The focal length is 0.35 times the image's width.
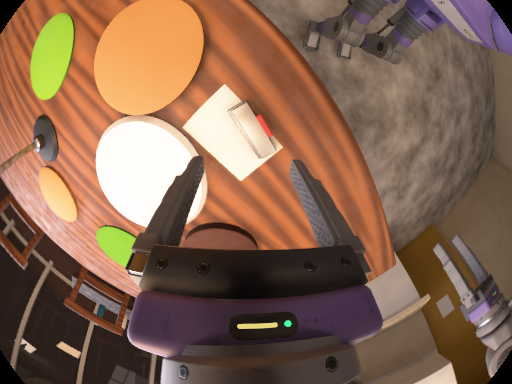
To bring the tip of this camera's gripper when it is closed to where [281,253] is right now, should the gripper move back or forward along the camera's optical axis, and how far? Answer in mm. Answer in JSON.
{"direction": "back", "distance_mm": 103}

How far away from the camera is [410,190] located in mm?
1314

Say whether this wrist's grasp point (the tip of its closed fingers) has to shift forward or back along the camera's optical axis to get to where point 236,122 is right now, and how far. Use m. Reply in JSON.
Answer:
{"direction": "forward", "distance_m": 0.078}

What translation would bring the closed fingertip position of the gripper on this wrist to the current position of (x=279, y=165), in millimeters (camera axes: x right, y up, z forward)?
(46, 19, 126)

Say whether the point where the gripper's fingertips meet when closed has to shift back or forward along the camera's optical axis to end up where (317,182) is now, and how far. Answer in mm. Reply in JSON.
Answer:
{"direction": "back", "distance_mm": 36}

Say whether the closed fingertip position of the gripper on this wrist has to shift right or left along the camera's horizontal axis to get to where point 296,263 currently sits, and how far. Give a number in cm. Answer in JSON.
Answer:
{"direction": "right", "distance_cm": 2.2}

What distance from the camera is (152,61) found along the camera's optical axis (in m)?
0.17

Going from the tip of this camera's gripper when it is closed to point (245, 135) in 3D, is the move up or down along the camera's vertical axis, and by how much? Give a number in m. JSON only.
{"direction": "up", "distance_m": 0.058}

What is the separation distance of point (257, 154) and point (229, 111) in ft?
0.26

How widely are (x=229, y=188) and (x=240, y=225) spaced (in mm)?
91

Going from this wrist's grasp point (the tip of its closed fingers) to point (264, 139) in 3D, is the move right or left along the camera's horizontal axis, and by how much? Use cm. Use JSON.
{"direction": "right", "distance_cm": 2.0}

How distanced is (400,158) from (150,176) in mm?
1606

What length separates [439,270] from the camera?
50.64 inches

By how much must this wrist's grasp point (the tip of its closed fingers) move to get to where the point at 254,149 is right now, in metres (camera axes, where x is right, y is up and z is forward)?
(0.006, 0.040, 0.104)

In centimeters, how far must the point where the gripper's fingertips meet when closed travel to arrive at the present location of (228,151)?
11.7

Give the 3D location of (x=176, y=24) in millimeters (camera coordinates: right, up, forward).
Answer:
(-103, 217, 146)

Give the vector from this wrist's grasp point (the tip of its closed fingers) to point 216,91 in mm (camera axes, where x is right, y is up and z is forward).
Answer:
(-47, 114, 54)

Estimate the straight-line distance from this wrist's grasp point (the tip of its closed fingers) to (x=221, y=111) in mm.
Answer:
121

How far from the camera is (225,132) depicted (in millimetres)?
255

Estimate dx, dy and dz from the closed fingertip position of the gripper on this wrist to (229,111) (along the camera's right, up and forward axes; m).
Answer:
(-0.029, 0.088, 0.069)
